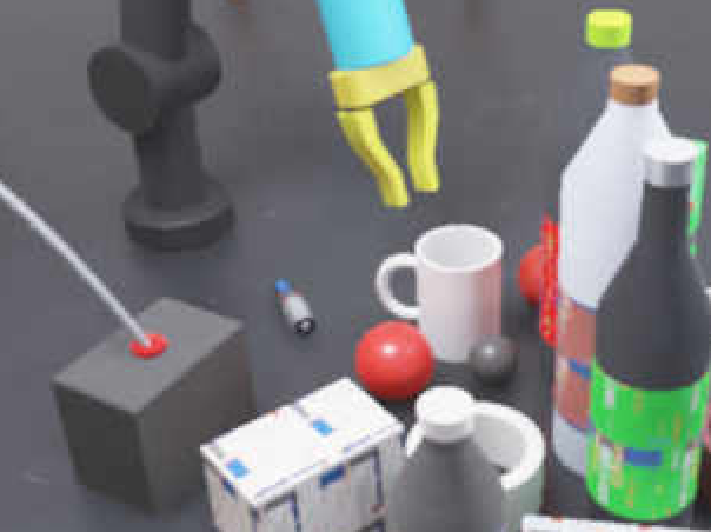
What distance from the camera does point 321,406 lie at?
2.314 feet

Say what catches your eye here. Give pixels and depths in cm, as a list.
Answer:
- ball [493,358]: 94.9 cm
- battery [293,307]: 106.0 cm
- bottle [650,361]: 70.8 cm

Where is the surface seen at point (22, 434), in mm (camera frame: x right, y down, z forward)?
(-269, 137, 966)

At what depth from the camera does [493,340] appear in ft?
3.144

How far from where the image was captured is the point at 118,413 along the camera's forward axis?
2.713 ft

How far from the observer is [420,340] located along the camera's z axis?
3.111 feet

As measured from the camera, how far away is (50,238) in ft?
2.752

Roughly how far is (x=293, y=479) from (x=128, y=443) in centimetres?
22.6

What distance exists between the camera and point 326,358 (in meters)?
1.024

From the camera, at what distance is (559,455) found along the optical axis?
894 mm

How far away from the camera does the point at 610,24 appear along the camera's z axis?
0.815 m

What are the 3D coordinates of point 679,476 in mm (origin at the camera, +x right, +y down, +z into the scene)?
(216, 141, 762)
